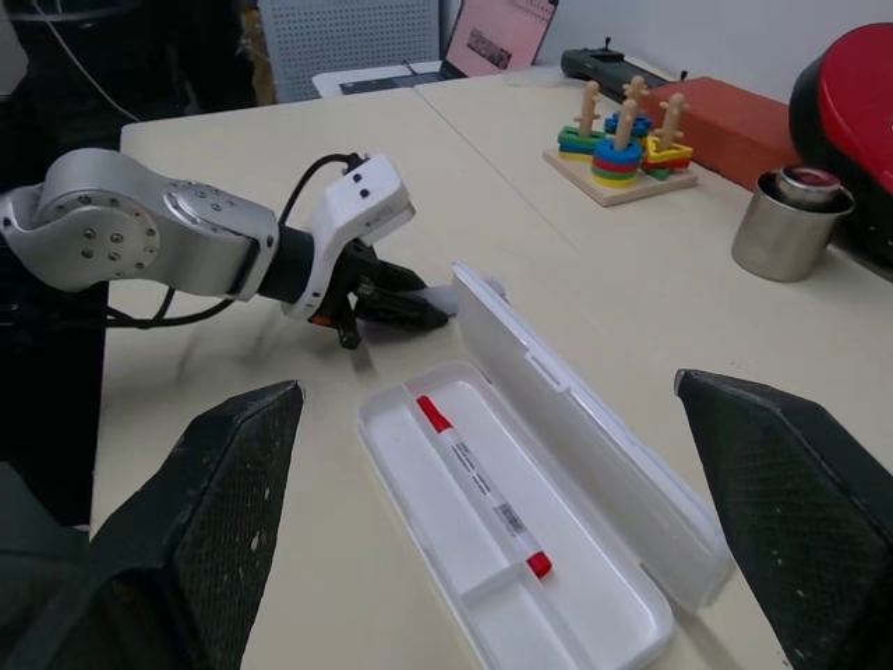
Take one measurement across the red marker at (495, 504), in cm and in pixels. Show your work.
Real span ≈ 13.1 cm
Edges: (419, 400), (546, 574)
Span in pixels = √((546 - 419)² + (574 - 400)²) = 215 px
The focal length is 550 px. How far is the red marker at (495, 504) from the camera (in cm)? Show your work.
Depth = focal length × real span / span in pixels = 550 × 13.1 / 215 = 33.5 cm
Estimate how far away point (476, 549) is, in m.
0.289
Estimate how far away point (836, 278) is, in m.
0.494
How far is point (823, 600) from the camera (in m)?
0.065
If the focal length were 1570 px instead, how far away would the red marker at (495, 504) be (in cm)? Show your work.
Depth = focal length × real span / span in pixels = 1570 × 13.1 / 215 = 95.7 cm
